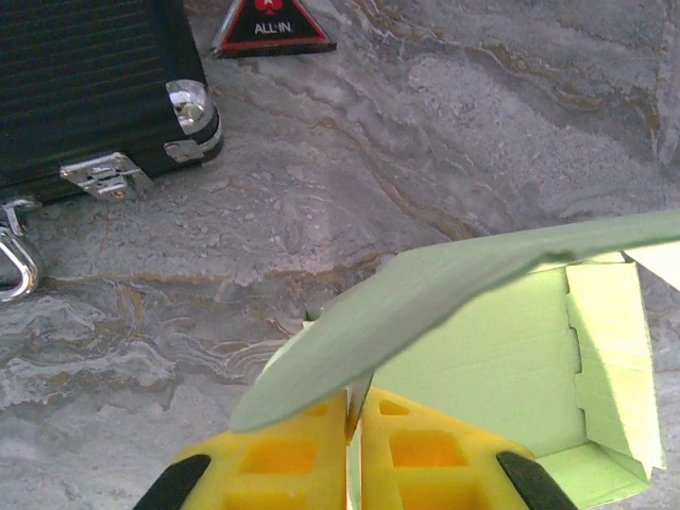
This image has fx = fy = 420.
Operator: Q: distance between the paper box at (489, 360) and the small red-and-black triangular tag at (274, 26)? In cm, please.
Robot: My estimate is 21.4 cm.
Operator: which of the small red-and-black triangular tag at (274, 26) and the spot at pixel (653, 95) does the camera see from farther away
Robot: The spot at pixel (653, 95) is further away.
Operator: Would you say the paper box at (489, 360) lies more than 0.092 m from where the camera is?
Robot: Yes.
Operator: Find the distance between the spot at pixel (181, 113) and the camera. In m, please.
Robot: 0.162 m from the camera.
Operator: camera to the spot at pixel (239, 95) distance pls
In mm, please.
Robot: Estimated at 231 mm.
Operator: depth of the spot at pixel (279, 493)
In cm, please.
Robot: Somewhere near 5.8 cm.
